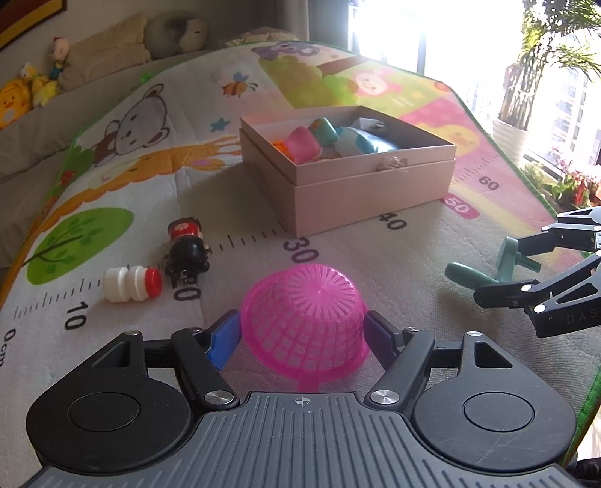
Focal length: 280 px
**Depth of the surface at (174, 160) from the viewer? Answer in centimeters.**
approx. 41.0 centimeters

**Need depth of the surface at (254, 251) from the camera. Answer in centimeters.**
approx. 23.7 centimeters

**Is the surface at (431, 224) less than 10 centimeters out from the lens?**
no

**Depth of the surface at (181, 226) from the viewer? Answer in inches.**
approx. 8.8 inches

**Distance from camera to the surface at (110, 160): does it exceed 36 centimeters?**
yes

